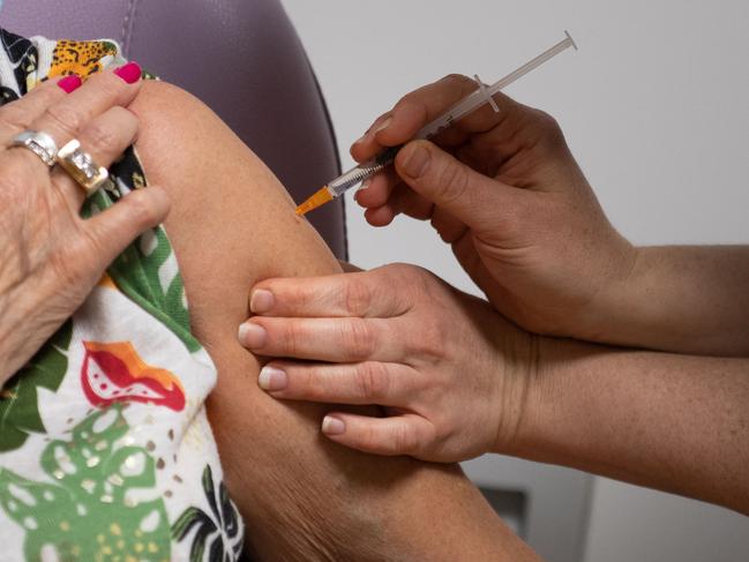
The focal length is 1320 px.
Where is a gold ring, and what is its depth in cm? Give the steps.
Pixel: (82, 167)
Opposite edges: (62, 147), (99, 186)
Size in pixels = sqrt((99 - 62)**2 + (186 - 147)**2) = 54 px
True size ~ 2.2 cm
Depth = focal length * true size / size in pixels = 1320 * 2.2 / 54 = 53.8 cm
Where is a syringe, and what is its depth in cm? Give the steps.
Pixel: (429, 128)
Opposite edges: (296, 211), (573, 40)
Size in pixels = sqrt((573 - 296)**2 + (211 - 40)**2) = 326 px
True size ~ 16.0 cm
Depth = focal length * true size / size in pixels = 1320 * 16.0 / 326 = 64.8 cm
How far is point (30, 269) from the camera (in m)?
0.536
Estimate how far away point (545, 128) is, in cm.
67.0
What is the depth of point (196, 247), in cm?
58.0
